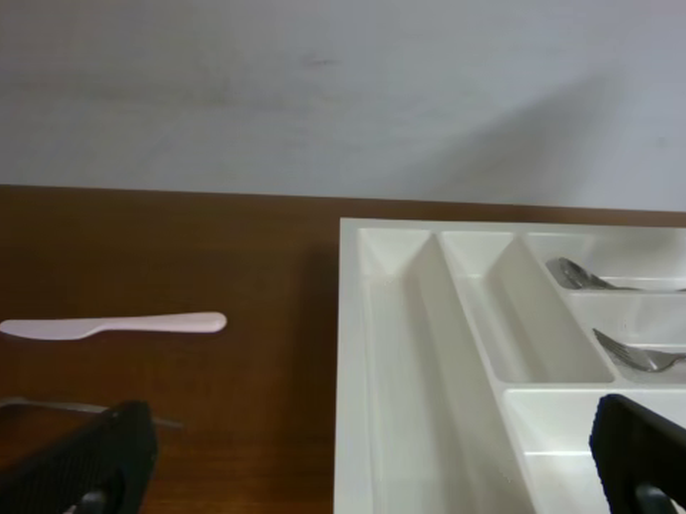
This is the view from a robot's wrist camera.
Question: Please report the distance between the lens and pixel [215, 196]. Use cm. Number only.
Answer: 60.7

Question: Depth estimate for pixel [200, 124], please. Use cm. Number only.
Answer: 57.8

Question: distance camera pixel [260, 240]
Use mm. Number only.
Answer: 509

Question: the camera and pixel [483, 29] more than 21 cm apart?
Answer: Yes

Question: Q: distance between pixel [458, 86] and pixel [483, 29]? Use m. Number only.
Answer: 0.067

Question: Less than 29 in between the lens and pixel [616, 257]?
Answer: Yes

